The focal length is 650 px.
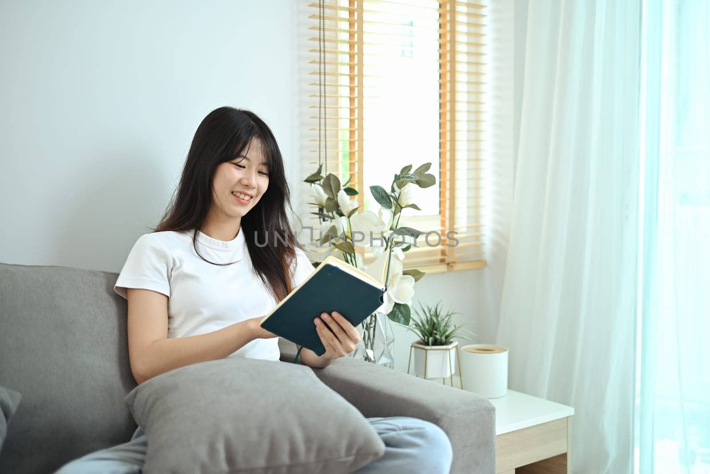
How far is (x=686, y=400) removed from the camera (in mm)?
1909

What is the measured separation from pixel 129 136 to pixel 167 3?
0.42 metres

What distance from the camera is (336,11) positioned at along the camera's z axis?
2297 millimetres

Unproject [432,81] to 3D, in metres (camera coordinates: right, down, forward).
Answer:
(0.31, -0.62, 2.59)

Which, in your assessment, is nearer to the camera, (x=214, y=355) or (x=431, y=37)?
(x=214, y=355)

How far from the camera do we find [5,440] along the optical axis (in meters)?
1.30

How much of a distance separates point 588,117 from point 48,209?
1.75 meters

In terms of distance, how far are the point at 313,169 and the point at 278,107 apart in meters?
0.25

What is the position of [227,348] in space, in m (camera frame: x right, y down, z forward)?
(-0.29, 0.25, 1.45)

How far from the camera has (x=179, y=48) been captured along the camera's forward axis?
1989 mm

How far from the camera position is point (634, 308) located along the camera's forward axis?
2.07m

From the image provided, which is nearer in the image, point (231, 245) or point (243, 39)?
point (231, 245)

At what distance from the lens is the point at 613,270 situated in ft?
7.01

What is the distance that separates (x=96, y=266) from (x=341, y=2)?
1252 mm

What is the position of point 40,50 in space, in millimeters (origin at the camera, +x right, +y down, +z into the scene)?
(-867, -513, 1777)

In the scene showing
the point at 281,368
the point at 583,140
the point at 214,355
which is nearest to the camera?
the point at 281,368

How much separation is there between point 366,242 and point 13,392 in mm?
1139

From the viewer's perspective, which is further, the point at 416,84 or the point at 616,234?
the point at 416,84

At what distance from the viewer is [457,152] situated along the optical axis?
2.68 meters

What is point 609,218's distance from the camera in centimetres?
215

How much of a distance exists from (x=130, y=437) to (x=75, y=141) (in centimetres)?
86

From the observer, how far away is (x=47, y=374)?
1378 millimetres

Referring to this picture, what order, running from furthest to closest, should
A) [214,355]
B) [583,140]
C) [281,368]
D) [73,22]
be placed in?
1. [583,140]
2. [73,22]
3. [214,355]
4. [281,368]
